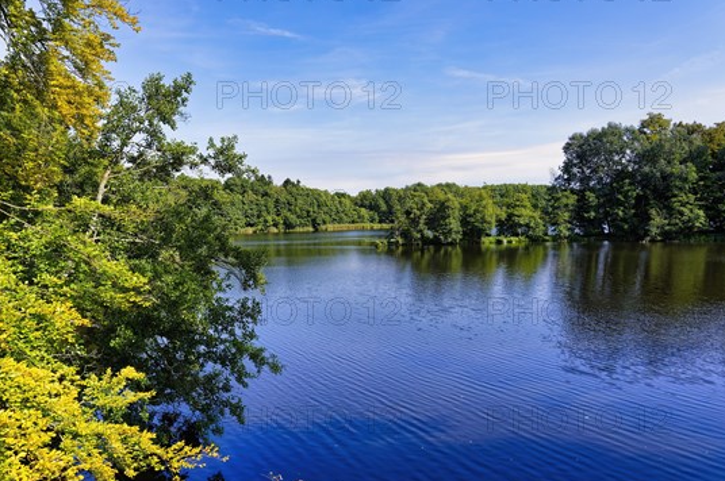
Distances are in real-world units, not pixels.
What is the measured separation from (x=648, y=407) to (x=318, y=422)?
11.6 meters

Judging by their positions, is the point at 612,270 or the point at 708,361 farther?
the point at 612,270

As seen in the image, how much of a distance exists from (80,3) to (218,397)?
33.8ft

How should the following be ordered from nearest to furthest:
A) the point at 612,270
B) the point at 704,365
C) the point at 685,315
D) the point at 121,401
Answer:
1. the point at 121,401
2. the point at 704,365
3. the point at 685,315
4. the point at 612,270

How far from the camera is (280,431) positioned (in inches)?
656

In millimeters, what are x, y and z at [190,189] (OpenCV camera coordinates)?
(-6029, -1768, 17243)

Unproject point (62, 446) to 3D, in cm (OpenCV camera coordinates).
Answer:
(-441, 303, 722)

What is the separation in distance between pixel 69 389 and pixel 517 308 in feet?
101

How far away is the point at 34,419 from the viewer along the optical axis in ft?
19.6

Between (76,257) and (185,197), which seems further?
(185,197)

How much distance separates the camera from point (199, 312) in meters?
13.3

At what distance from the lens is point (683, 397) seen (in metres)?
18.5

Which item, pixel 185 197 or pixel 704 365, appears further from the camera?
pixel 704 365

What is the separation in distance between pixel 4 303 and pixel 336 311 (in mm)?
28592

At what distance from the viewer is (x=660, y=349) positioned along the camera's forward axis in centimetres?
2399

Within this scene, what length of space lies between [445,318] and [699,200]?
67239mm

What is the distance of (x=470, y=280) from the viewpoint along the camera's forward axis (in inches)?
1819

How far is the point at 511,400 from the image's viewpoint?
1879 centimetres

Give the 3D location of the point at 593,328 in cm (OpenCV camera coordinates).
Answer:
(1282, 494, 2814)

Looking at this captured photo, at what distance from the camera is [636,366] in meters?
21.8

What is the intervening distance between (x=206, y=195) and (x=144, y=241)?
336 centimetres

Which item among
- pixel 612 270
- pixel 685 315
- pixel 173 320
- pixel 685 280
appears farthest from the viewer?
pixel 612 270

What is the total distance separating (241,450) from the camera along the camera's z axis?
1546cm
